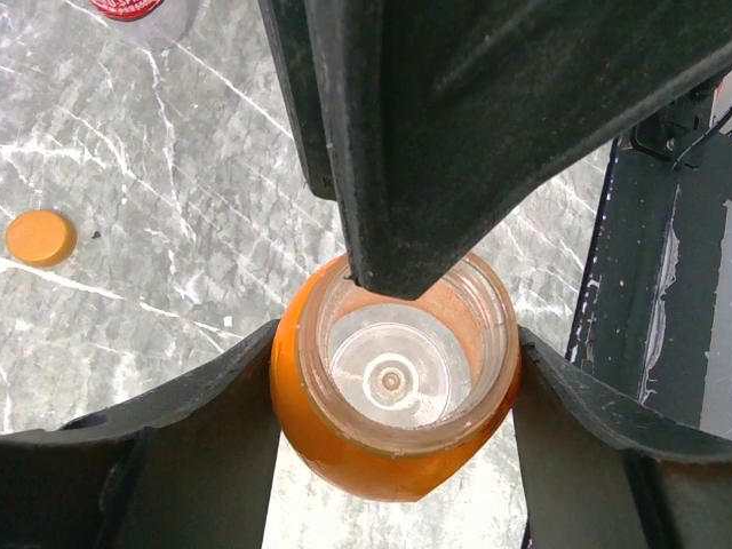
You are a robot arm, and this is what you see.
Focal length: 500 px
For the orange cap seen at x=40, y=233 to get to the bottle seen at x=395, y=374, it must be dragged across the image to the right.
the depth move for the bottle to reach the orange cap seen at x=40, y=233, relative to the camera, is farther
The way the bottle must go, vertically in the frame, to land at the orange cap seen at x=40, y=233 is up.
